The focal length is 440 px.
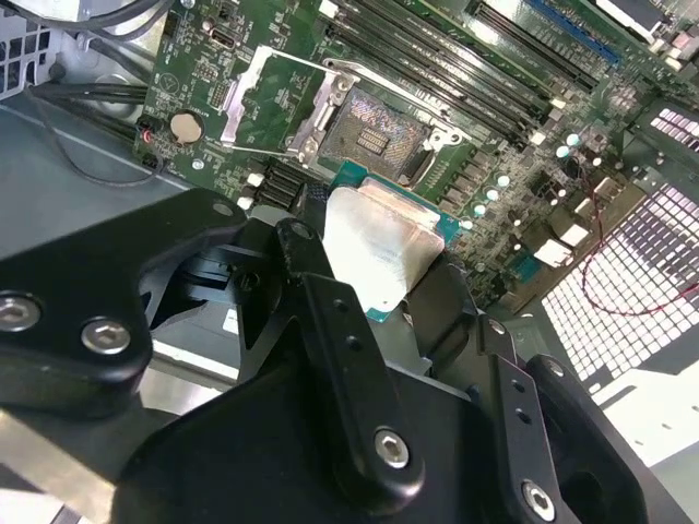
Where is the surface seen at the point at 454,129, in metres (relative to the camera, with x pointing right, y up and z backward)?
(0.071, 0.086, -0.285)

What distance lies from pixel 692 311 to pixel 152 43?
346 mm

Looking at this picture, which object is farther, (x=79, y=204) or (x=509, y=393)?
(x=79, y=204)

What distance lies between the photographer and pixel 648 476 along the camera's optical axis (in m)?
0.086

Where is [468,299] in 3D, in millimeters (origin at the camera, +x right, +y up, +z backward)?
(36, -12, -128)

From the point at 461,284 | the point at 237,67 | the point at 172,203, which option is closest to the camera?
the point at 172,203

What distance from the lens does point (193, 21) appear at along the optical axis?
0.252 metres

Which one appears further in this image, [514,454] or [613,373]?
[613,373]

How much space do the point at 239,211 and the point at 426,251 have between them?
6.7 centimetres

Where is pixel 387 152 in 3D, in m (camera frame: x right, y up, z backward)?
(0.027, 0.073, -0.292)

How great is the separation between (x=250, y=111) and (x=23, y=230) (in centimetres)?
14.5

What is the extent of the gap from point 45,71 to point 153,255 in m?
0.280

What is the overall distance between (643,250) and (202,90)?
11.42 inches

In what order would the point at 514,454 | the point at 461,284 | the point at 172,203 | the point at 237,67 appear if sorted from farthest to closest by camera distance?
the point at 237,67
the point at 461,284
the point at 172,203
the point at 514,454

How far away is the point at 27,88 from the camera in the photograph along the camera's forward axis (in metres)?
0.265

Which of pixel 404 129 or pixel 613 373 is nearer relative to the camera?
pixel 613 373

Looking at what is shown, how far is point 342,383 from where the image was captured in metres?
0.068

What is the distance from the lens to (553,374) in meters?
0.107

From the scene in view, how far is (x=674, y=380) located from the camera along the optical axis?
20.7 cm

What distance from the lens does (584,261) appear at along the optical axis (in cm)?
29.7

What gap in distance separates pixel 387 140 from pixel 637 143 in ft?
0.545

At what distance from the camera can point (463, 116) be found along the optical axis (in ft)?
0.918

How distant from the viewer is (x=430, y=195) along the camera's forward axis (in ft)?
1.032
